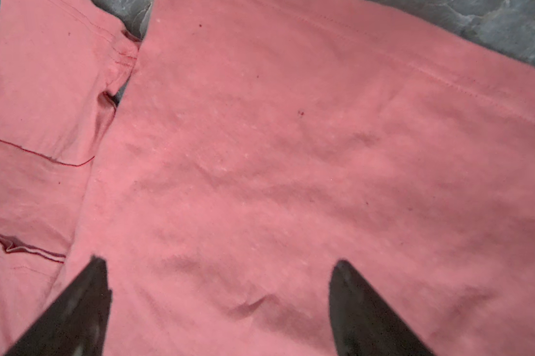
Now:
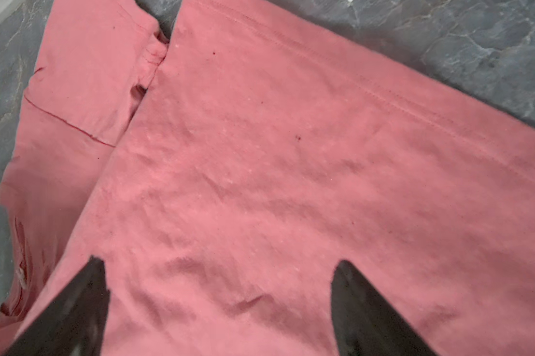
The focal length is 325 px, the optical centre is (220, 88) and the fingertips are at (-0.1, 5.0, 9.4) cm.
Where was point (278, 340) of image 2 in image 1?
[286, 347]
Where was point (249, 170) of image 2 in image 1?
[245, 154]
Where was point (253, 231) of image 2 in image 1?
[253, 223]
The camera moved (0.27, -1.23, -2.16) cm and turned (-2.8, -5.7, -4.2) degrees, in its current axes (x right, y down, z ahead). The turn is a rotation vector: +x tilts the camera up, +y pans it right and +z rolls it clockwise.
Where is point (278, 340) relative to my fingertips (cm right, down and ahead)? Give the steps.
Same point in image 1: (286, 347)
Lens distortion: small, but non-square pixels can throw off triangulation
Depth ≈ 21.5 cm
Right of the camera ≈ 3.9 cm
Down from the camera ≈ 15.7 cm
From the fingertips = (right, down, depth) - fingertips = (3.9, 15.7, 21.5) - (-0.1, 5.0, 9.4) = (4.0, 10.7, 12.1) cm
Between the fingers? no
